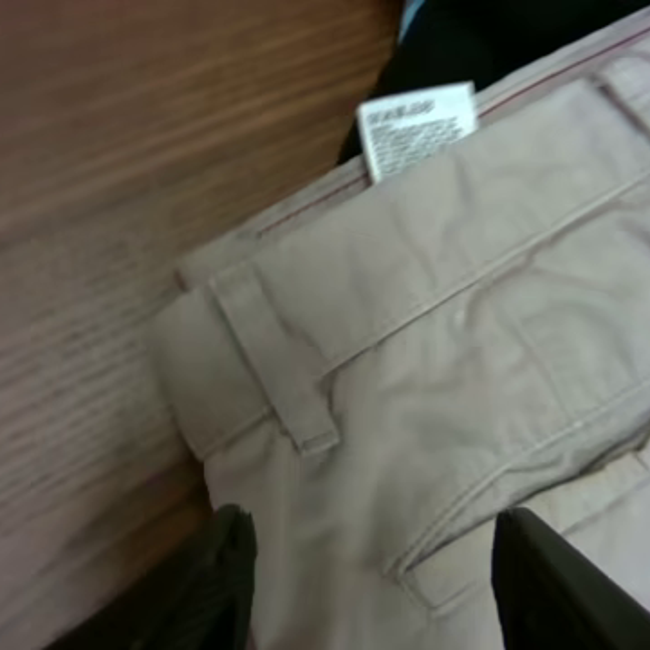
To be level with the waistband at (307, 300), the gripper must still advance 8.3 cm.
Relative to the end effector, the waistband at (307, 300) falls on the left.
